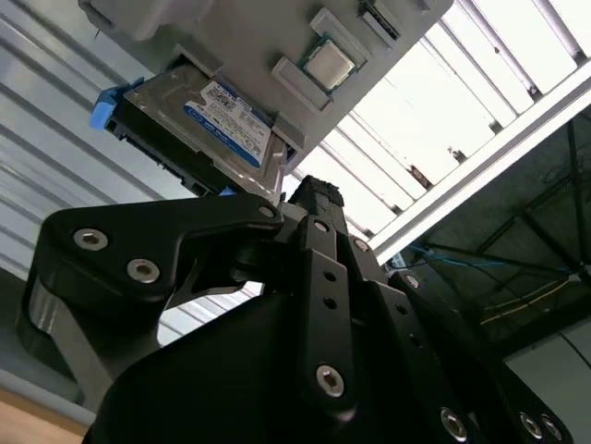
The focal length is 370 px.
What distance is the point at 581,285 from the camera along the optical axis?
1.421m

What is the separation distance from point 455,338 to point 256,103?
268 millimetres

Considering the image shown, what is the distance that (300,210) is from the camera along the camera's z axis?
0.147 meters

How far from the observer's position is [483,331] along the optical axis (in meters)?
1.529

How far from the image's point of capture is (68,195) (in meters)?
0.389

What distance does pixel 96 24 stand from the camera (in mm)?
298

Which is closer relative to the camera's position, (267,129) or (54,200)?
(267,129)

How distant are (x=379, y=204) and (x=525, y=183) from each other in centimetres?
113.2

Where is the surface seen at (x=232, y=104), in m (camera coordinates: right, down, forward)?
(-0.047, -0.087, 0.280)

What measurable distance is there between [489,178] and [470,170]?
22mm

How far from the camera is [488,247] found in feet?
4.459

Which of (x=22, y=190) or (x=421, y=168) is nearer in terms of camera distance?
(x=421, y=168)

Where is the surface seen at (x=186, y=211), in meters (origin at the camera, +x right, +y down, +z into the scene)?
(-0.029, -0.002, 0.099)

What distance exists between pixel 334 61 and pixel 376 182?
0.418 feet

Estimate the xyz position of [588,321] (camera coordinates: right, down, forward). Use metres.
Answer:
(1.214, 0.421, 1.491)

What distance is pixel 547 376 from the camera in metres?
1.499

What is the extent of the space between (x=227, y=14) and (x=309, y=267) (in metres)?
0.268

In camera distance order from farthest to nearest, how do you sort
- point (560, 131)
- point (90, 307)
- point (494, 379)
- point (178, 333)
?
point (560, 131) → point (178, 333) → point (494, 379) → point (90, 307)

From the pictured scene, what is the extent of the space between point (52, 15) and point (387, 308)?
0.362 meters

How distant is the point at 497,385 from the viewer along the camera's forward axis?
3.56 inches

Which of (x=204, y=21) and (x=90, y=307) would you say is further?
(x=204, y=21)

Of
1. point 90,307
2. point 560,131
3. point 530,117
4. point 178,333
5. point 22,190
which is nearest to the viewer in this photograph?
point 90,307

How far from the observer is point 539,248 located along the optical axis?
133.9 centimetres
